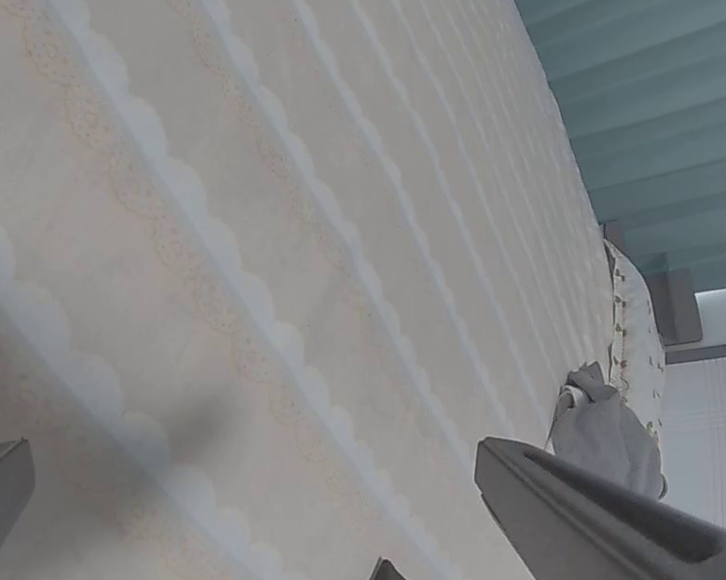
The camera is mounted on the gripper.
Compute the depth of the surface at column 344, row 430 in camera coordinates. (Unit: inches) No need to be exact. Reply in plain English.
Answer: About 10 in from the camera.
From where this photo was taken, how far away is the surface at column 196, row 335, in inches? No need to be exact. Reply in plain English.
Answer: Depth: 7 in.
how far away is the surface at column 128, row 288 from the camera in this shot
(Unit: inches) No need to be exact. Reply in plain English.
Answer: Maybe 6 in.
